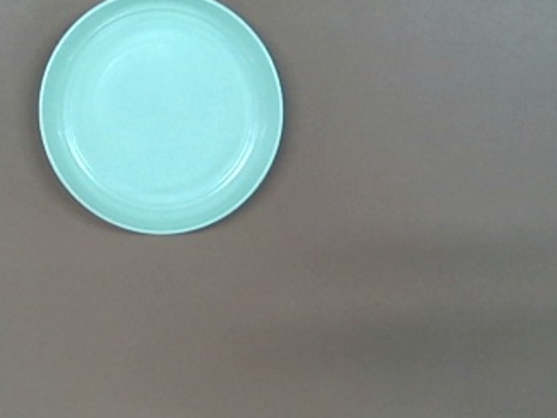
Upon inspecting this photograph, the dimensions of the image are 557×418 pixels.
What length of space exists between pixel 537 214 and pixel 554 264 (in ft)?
0.168

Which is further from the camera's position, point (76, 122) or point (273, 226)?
point (273, 226)

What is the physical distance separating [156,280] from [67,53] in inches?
8.19

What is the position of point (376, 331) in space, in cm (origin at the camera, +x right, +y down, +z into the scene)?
(8.9, 11.4, 62.7)

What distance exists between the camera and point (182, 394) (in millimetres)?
608

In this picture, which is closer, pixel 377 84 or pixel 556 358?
pixel 377 84

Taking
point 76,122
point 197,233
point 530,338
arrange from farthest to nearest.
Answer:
point 530,338
point 197,233
point 76,122

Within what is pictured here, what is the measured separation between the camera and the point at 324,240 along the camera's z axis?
60.3 centimetres

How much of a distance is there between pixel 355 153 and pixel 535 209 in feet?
0.572

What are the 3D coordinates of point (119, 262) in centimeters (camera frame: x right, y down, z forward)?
(-14.1, 4.8, 57.6)

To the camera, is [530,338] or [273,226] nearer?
[273,226]

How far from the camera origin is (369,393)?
63.8 cm

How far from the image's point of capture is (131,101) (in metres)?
0.546

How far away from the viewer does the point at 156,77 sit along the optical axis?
54.6cm

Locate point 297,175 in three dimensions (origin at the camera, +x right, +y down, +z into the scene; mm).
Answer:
(15, -29, 588)

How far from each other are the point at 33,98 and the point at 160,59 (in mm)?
112

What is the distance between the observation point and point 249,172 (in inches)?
22.22

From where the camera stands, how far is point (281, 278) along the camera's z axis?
60.3 cm

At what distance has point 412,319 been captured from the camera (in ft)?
2.069

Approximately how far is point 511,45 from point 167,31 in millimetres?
293

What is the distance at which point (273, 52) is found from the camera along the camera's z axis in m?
0.565

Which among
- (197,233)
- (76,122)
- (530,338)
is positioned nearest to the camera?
(76,122)

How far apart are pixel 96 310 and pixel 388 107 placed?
1.024ft
